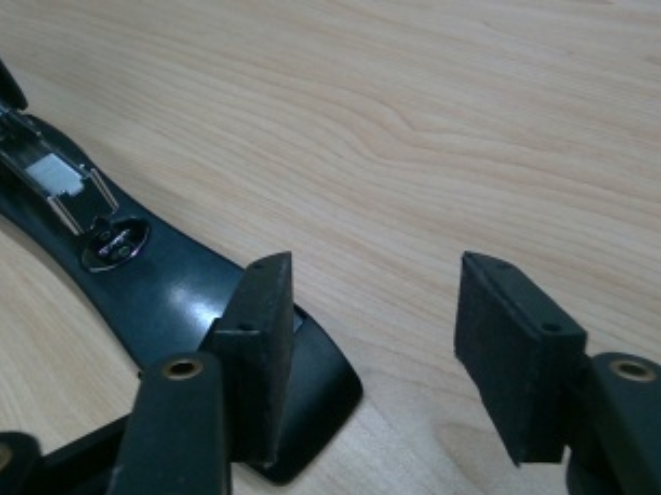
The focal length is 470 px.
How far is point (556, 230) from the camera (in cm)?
17.6
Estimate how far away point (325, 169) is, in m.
0.215
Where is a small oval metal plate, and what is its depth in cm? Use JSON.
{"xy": [115, 243], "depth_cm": 17.7}
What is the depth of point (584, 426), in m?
0.067
